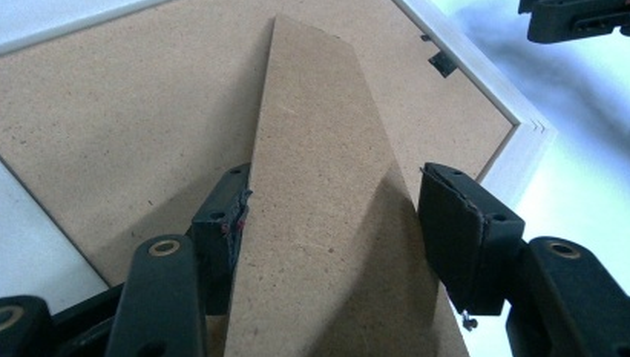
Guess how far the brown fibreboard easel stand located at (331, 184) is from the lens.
~9.5 centimeters.

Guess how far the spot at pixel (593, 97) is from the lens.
~28.1 centimeters.

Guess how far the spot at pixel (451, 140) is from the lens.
~17.1 centimeters.

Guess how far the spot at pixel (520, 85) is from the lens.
~24.7 centimeters.

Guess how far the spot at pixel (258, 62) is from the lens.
~14.6 centimeters.

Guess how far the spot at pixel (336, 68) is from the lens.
~14.0 centimeters.

